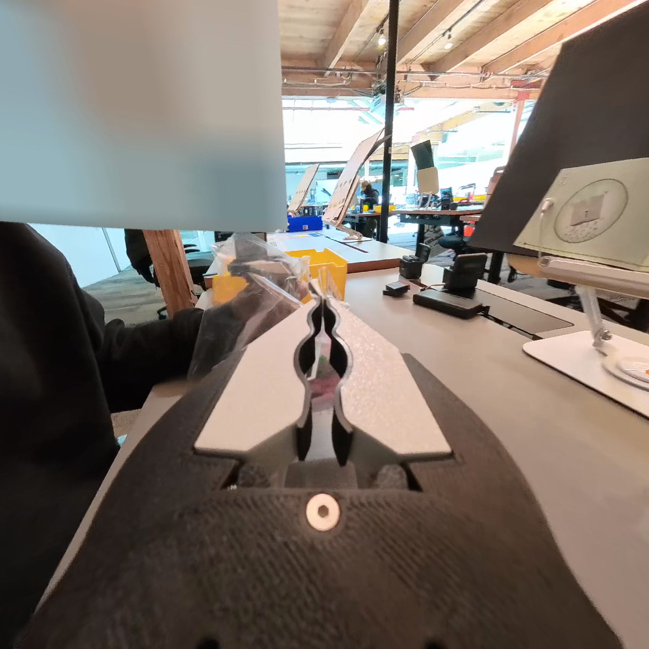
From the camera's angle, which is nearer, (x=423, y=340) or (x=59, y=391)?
(x=59, y=391)

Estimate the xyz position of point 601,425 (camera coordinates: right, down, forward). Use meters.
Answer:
(0.280, 0.102, 0.275)

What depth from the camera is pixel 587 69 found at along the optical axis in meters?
0.342

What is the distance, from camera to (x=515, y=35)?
189.99 inches

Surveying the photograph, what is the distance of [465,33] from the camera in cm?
477.8

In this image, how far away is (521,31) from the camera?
4.732m

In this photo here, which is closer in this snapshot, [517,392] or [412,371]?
[412,371]

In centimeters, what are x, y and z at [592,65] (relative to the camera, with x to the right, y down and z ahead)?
(33.3, -32.2, 33.9)

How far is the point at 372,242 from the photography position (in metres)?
1.325

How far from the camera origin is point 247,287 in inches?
8.72

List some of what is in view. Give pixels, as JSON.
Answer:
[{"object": "yellow bin", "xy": [315, 264]}]

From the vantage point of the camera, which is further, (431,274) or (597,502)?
(431,274)

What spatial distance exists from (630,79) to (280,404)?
20.12 inches

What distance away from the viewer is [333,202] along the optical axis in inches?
55.55

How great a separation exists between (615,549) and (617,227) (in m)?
0.294

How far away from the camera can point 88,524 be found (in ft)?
0.710

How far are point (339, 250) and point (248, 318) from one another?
101.4 cm

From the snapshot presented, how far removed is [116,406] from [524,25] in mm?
7509
